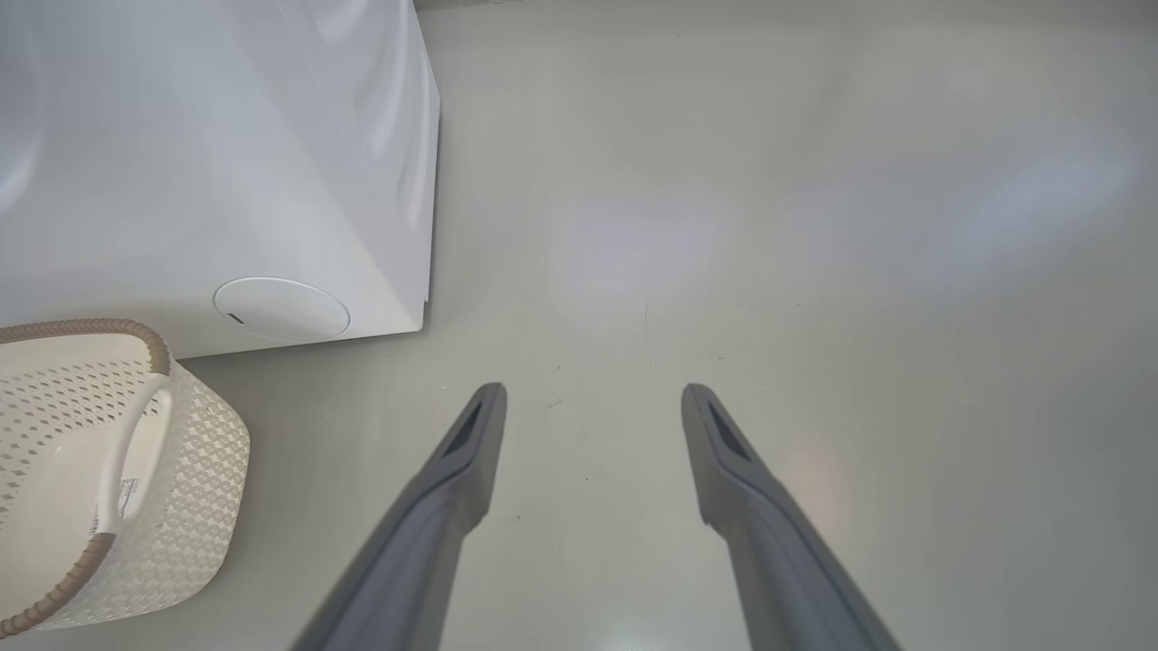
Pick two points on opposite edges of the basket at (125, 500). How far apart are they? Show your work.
Real size ≈ 20.7 cm
Edges: (125, 320), (125, 617)
Size in the image = 617 − 320 = 297 px
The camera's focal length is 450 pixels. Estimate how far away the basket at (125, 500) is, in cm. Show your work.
Distance from the camera = focal length × real size ÷ size in the image = 450 × 20.7 ÷ 297 = 31.4 cm
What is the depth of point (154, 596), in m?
0.292
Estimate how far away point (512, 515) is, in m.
0.372
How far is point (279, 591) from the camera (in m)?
0.347
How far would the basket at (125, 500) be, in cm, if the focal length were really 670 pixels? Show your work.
Distance from the camera = focal length × real size ÷ size in the image = 670 × 20.7 ÷ 297 = 46.7 cm
